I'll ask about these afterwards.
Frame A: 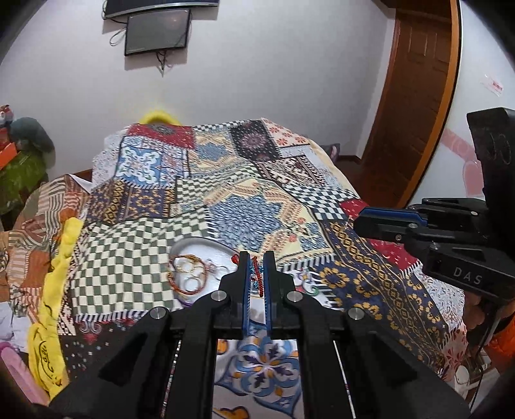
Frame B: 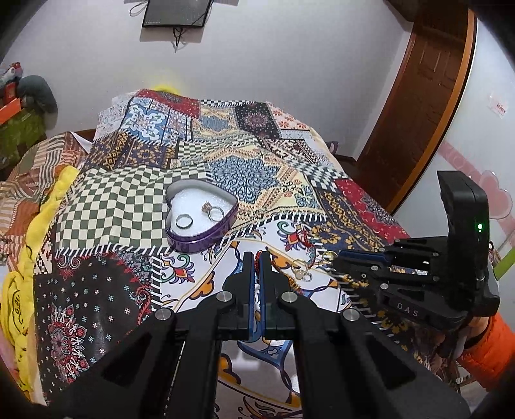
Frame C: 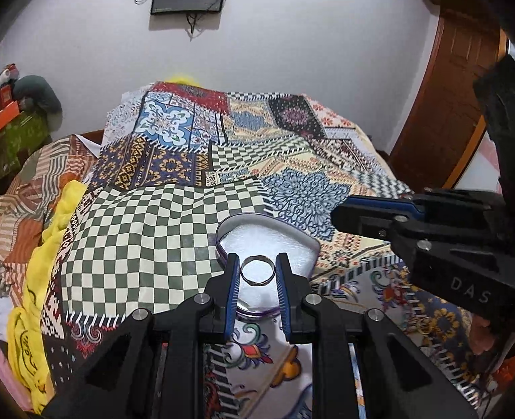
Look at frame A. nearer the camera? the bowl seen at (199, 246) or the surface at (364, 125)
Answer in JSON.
{"result": "bowl seen at (199, 246)"}
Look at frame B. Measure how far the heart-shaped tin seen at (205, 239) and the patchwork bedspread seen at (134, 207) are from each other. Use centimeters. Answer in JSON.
{"result_cm": 12.6}
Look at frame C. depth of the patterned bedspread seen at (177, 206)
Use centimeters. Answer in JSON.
{"result_cm": 24.8}
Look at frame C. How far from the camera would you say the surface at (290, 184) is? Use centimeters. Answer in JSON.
{"result_cm": 28.7}
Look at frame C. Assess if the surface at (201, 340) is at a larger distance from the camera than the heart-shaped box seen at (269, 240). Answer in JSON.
{"result": false}
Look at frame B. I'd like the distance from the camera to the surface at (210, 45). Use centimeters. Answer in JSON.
{"result_cm": 95.5}
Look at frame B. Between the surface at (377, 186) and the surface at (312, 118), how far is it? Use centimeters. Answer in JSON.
{"result_cm": 97.3}
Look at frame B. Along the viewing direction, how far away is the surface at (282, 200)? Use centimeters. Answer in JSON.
{"result_cm": 28.8}
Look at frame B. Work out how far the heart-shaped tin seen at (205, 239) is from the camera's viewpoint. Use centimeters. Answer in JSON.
{"result_cm": 22.6}
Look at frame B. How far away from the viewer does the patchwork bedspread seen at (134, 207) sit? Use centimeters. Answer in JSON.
{"result_cm": 25.0}
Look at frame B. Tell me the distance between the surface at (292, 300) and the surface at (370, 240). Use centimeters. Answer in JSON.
{"result_cm": 24.4}
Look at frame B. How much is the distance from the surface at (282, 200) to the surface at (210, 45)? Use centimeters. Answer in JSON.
{"result_cm": 129.5}
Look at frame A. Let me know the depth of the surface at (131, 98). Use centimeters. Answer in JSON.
{"result_cm": 95.3}
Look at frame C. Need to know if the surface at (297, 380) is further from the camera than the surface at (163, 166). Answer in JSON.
{"result": false}
